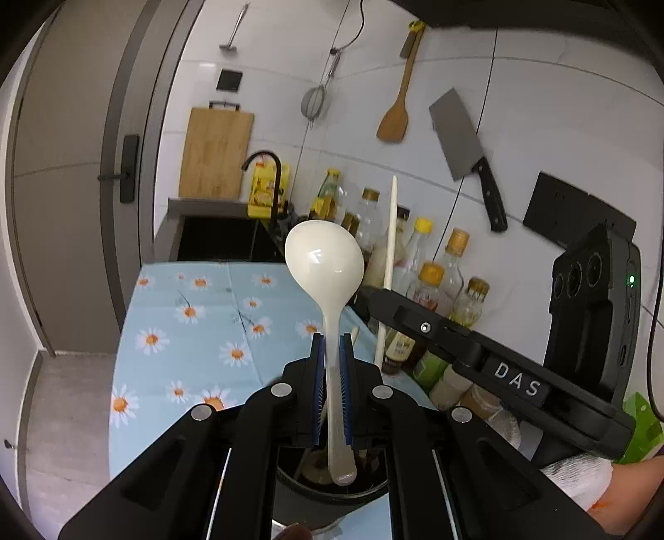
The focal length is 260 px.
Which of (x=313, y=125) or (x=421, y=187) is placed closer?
(x=421, y=187)

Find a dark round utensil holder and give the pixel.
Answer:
(332, 490)

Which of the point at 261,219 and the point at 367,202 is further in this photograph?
the point at 261,219

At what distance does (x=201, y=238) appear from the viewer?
88.7 cm

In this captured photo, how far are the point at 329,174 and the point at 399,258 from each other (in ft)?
1.16

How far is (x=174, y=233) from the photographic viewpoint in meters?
0.69

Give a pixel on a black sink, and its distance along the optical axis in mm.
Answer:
(220, 241), 938 mm

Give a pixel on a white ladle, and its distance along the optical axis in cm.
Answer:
(324,258), 12.4 cm

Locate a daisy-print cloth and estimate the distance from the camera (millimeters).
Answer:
(187, 332), 371 millimeters

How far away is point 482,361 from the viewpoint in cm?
8.9

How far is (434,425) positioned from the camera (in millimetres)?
69

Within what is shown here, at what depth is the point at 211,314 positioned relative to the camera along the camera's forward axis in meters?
0.43

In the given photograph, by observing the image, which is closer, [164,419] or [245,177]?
[164,419]

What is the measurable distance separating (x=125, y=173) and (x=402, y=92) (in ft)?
3.30

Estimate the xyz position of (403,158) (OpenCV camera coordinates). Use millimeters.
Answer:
(153, -262, 507)

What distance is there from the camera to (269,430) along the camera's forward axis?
0.06m

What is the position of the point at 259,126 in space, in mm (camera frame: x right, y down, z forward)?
(-293, -603, 860)

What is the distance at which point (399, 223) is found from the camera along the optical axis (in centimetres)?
46.4

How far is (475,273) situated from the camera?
37.7 cm

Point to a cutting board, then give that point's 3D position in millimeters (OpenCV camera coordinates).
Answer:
(216, 154), at (-451, -476, 830)

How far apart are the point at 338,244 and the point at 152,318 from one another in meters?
0.41

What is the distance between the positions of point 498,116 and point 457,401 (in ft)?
1.55
